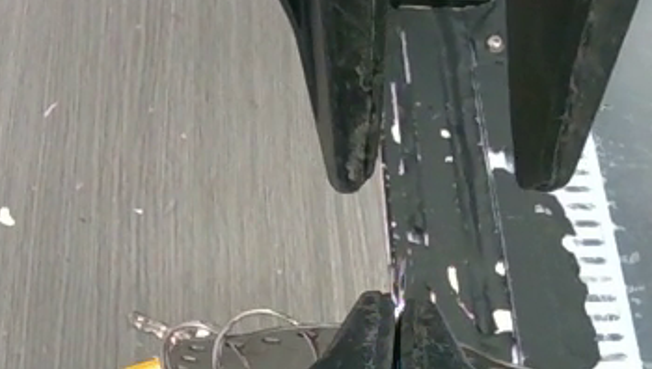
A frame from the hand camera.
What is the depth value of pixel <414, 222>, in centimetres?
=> ~43.3 cm
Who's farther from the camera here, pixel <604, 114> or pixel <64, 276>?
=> Pixel <604, 114>
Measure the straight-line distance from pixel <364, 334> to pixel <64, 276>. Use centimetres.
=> ~31.2 cm
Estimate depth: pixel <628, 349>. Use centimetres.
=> ~40.8 cm
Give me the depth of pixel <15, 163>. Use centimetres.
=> ~42.7 cm
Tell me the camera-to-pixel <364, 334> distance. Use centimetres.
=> ~11.8 cm
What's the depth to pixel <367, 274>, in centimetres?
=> ~41.6 cm
